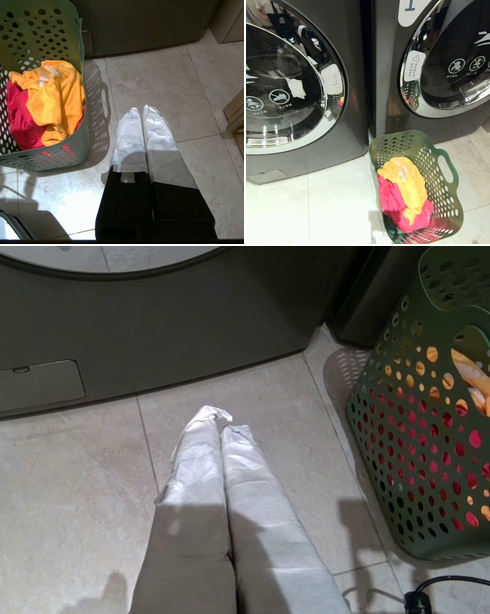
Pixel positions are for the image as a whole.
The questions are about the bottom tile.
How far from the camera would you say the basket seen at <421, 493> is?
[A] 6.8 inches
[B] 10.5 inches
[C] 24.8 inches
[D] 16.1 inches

C

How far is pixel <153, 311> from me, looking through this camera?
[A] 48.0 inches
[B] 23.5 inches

B

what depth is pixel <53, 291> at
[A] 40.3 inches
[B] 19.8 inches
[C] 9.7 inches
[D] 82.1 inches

B

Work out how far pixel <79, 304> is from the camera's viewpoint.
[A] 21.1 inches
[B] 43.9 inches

A

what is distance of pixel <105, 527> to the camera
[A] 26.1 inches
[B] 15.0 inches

A

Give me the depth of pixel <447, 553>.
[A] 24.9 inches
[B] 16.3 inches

A

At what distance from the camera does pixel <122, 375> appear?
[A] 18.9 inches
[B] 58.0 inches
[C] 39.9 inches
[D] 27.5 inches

D

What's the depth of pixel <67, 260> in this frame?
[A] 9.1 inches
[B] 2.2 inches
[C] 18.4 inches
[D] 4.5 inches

C

